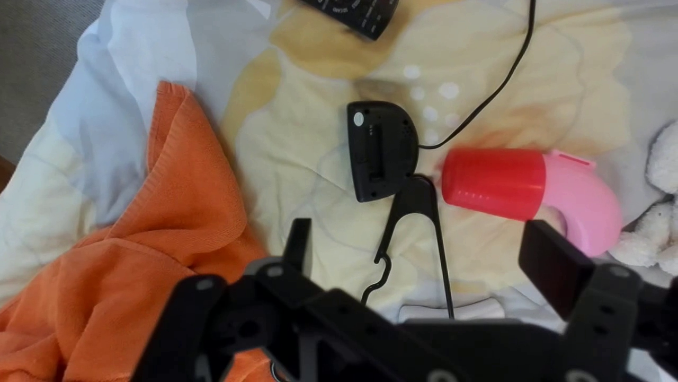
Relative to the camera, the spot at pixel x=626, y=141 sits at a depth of 40.6 cm.
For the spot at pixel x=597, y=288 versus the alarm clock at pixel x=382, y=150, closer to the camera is the spot at pixel x=597, y=288.
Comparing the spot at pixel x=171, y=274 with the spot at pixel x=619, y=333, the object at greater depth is the spot at pixel x=171, y=274.
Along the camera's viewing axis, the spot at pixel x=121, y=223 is 41.8 cm out.
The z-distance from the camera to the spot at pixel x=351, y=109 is 36.9 cm.
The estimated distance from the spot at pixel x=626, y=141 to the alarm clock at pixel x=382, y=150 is 25.9 cm.
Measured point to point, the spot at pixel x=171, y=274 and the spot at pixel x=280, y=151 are 17.4 cm apart.
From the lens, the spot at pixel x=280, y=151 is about 41.9 cm away.
